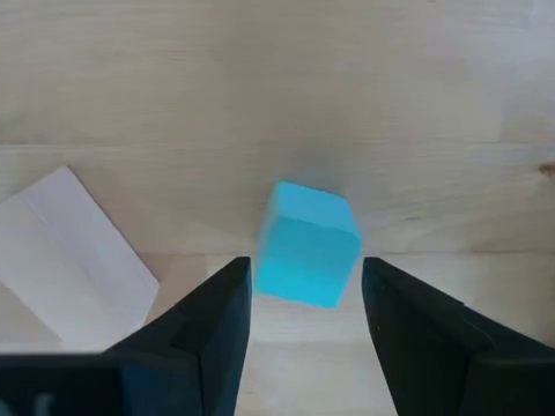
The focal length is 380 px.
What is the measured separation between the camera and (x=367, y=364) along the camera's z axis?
18.6 centimetres

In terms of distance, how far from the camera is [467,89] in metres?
0.126

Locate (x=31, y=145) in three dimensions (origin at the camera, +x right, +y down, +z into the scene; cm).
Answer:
(-9.2, -2.4, 13.9)

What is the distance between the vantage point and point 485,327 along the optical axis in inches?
2.46

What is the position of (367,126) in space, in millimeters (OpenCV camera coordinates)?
(32, -29, 133)

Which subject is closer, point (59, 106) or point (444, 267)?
point (59, 106)

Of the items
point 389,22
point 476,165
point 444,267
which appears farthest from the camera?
point 444,267

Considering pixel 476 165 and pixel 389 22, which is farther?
pixel 476 165

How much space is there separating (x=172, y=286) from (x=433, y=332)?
0.405 feet

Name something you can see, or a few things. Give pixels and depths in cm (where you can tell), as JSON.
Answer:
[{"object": "small teal block", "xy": [305, 245], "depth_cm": 10.9}, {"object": "tan block", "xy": [56, 257]}]

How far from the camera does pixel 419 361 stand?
0.076 metres

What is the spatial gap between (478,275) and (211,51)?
140mm

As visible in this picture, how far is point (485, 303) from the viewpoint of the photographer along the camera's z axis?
6.52 inches

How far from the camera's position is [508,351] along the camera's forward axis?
5.5 cm

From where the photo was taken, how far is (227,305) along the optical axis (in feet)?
0.237

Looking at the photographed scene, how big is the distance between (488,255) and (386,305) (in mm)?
89

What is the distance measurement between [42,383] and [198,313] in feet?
0.112

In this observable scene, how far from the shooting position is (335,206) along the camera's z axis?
0.128 m
